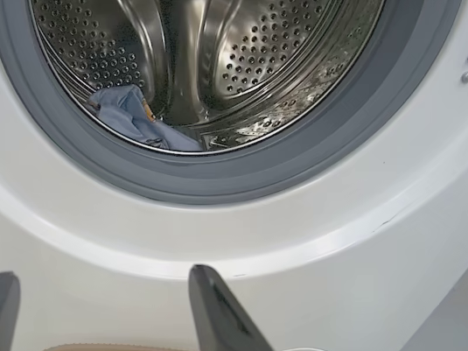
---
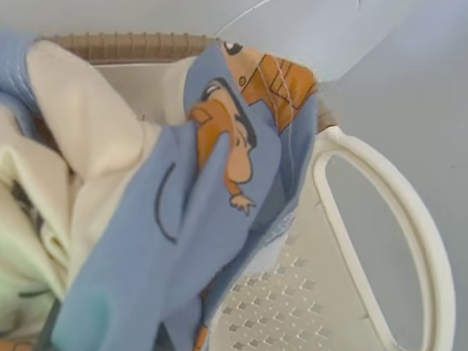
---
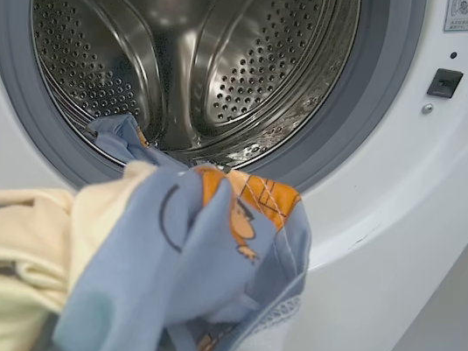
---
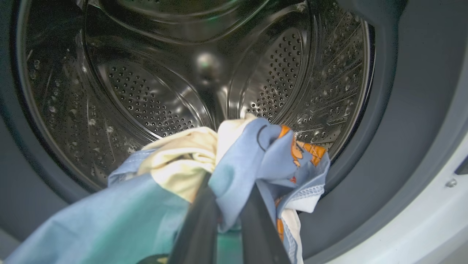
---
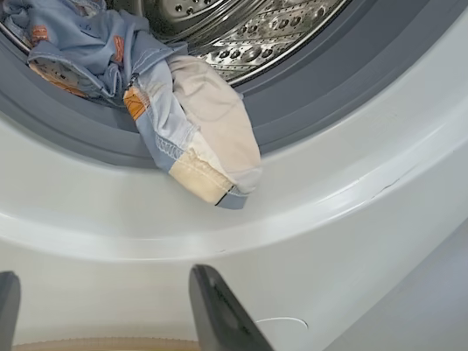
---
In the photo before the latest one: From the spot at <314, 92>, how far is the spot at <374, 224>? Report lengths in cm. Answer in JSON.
{"estimate_cm": 31.3}
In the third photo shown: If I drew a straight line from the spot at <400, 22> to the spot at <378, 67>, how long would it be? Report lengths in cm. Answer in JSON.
{"estimate_cm": 3.5}
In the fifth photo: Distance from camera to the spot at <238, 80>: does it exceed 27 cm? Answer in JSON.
{"estimate": true}
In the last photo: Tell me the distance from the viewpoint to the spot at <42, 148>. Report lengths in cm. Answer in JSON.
{"estimate_cm": 24.9}
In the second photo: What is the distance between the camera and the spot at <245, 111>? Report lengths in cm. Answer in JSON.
{"estimate_cm": 11.3}
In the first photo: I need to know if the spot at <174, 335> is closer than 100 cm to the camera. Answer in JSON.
{"estimate": true}
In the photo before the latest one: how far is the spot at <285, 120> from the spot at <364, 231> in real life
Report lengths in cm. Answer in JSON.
{"estimate_cm": 34.3}
